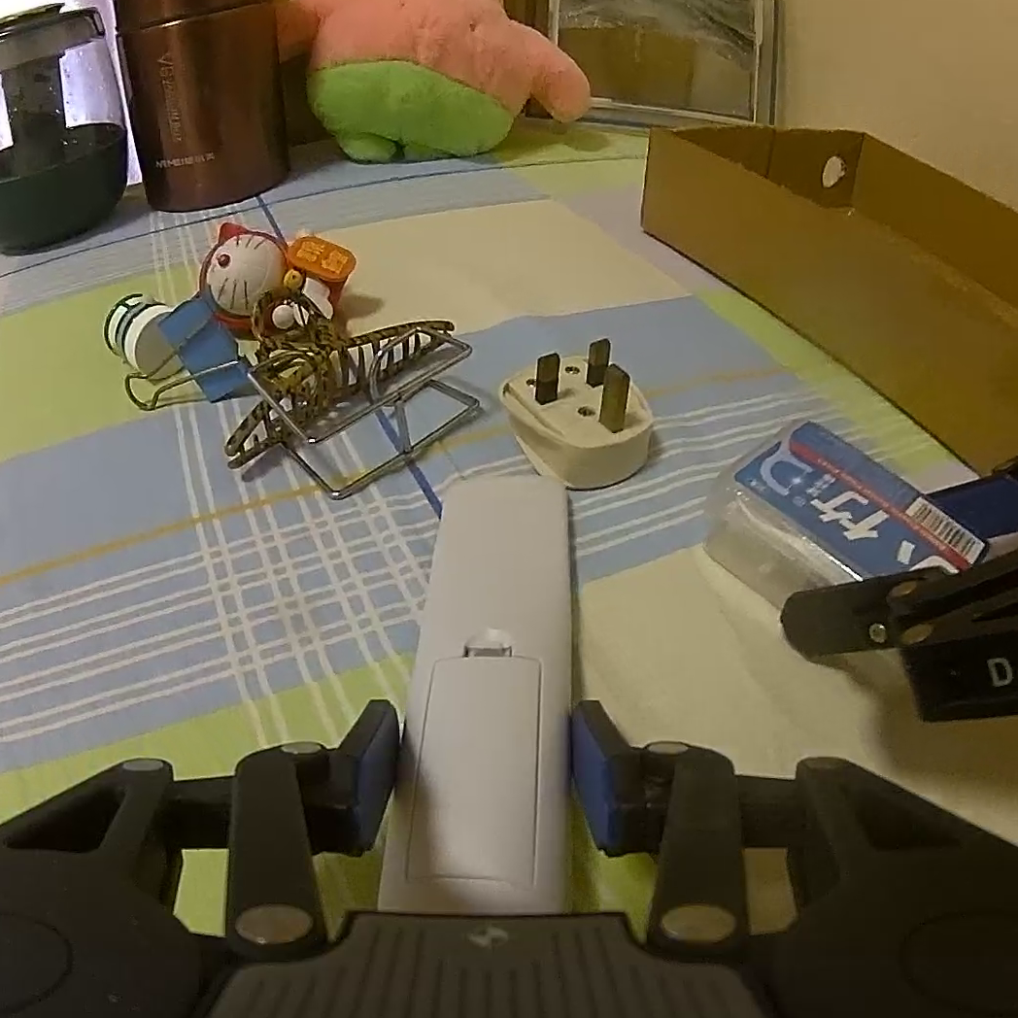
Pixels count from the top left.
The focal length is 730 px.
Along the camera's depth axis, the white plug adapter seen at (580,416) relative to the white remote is farther.
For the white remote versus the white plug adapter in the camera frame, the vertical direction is down.
